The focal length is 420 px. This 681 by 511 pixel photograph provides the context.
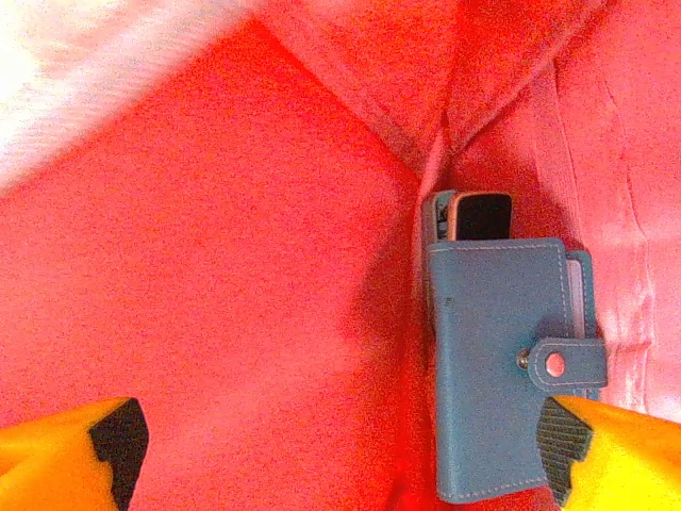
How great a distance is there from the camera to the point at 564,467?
84 millimetres

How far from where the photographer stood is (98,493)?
78 mm

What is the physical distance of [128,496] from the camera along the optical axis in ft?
0.288

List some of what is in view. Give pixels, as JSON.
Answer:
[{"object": "blue snap wallet", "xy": [496, 362]}]

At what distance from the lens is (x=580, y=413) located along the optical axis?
79 mm

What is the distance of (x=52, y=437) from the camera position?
0.072m
